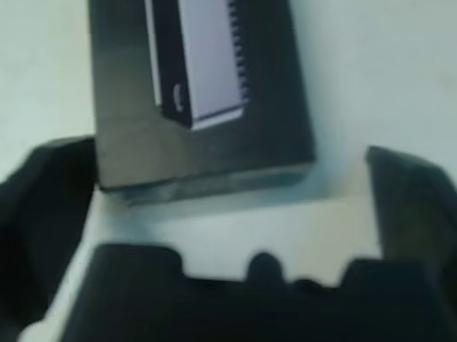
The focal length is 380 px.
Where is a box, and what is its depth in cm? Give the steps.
Position in the image: (202, 113)
Edge pixels: (92, 36), (292, 25)
Span in pixels = sqrt((292 - 92)^2 + (36 - 25)^2) = 200 px
True span: about 6.2 cm
Depth = focal length * true span / span in pixels = 380 * 6.2 / 200 = 11.8 cm
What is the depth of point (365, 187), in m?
0.12
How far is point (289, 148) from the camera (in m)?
0.11
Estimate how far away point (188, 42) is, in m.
0.12
